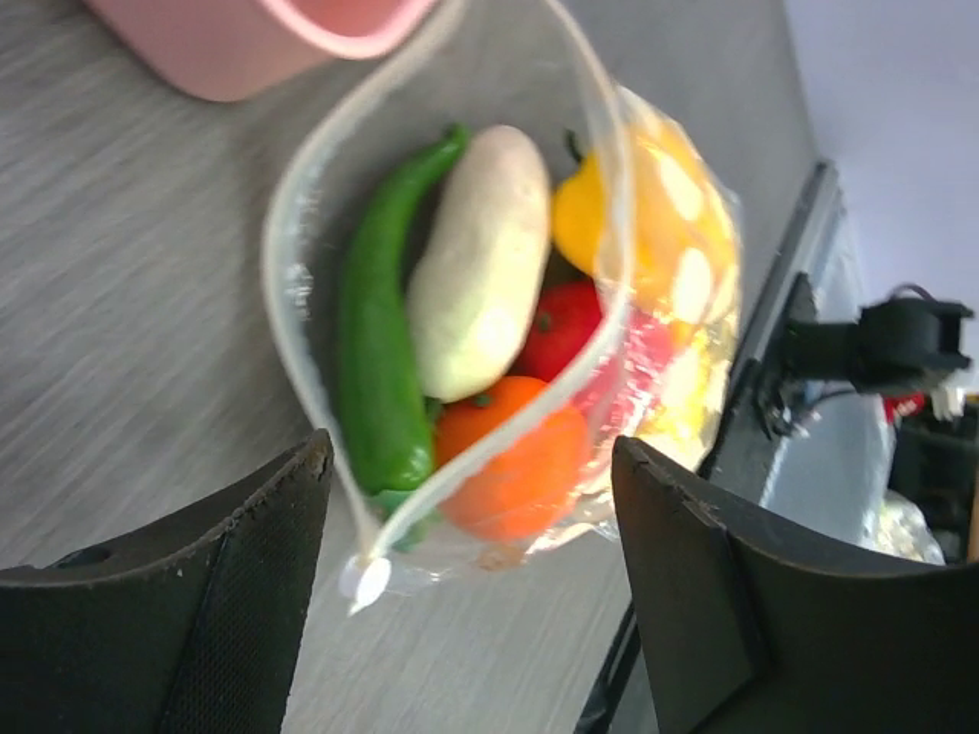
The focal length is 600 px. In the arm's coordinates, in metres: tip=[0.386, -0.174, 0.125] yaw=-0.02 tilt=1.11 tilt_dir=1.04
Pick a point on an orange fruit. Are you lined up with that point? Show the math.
Orange fruit: pixel (522, 493)
Going straight down, the gripper lands at: (274, 422)
Offset right in the image ≈ 0.074 m
Offset up in the image ≈ -0.029 m
Image right, in the arm's axes = (cos(yaw), sin(yaw)) = (cos(-0.02), sin(-0.02)) = (1.000, -0.020)
Image up, in the arm's axes = (-sin(yaw), cos(yaw)) = (0.020, 1.000)
Move = offset right × image right + offset up × image up = 0.074 × (1.000, -0.020) + (-0.029) × (0.020, 1.000) = (0.073, -0.030) m
Goal = tip + move = (0.386, -0.174) + (0.073, -0.030) = (0.459, -0.204) m
Distance to move = √(0.073² + (-0.030)²) = 0.079 m
Lined up (within 0.02 m)? 0.079 ≥ 0.02, so no
